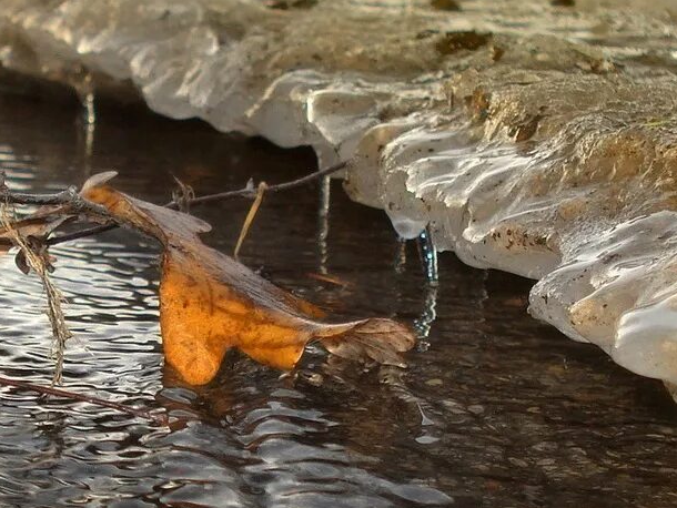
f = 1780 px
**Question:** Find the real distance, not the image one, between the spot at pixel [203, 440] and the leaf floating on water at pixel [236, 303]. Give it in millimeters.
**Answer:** About 50 millimeters apart.

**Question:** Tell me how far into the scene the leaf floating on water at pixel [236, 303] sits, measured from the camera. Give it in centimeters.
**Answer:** Maybe 54.3 centimeters.

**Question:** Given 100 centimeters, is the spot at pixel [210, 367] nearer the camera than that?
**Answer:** Yes

